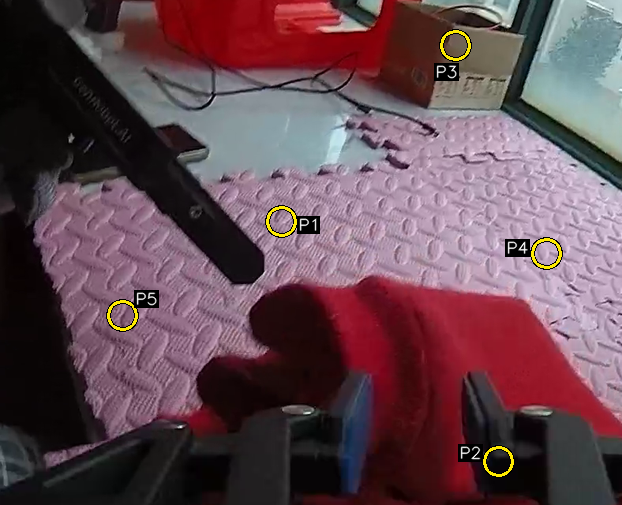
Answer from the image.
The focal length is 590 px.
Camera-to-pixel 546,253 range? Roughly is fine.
55 cm.
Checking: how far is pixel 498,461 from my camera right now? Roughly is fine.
9 cm.
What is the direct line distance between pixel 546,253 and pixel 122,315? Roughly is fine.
40 cm.
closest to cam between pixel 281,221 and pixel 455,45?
Pixel 281,221.
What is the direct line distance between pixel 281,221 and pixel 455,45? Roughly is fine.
49 cm.
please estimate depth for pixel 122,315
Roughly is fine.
37 cm.
